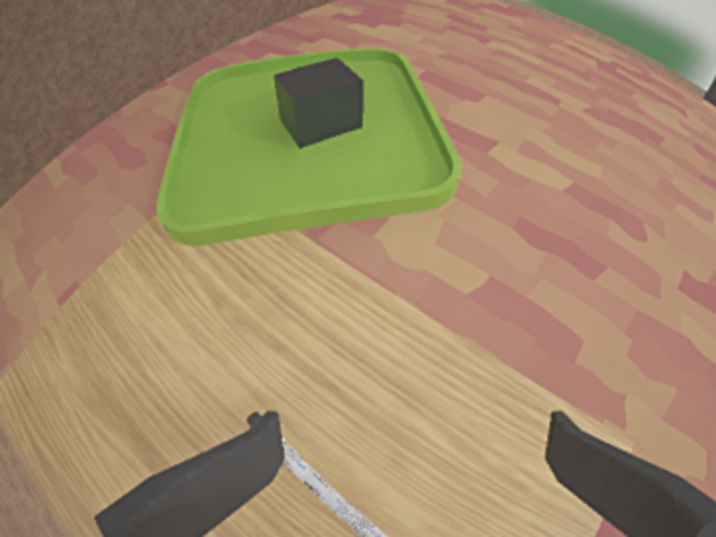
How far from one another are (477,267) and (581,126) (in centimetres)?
27.0

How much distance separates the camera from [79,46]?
0.344 metres

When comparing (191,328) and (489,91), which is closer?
(191,328)

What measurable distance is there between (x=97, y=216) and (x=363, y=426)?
0.321m

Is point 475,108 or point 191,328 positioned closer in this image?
point 191,328

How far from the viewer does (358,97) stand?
0.347 meters

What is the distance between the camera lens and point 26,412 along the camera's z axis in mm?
224

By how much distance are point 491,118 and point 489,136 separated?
36 millimetres

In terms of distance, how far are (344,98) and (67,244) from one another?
0.995 ft

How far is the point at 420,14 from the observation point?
0.587 metres

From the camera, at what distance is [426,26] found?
0.553 meters

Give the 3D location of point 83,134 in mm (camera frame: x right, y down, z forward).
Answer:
(-372, -175, 418)

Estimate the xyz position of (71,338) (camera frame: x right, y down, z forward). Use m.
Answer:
(-0.237, 0.054, 0.261)

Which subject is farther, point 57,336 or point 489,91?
point 489,91

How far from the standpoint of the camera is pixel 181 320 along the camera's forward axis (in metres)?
0.269

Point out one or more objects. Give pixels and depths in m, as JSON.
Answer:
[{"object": "pen", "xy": [344, 506], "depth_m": 0.190}, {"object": "block", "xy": [318, 100], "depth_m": 0.331}, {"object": "tray", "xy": [271, 169], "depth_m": 0.349}]

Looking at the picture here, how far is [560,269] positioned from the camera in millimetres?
284

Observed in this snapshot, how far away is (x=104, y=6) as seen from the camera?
0.338 meters
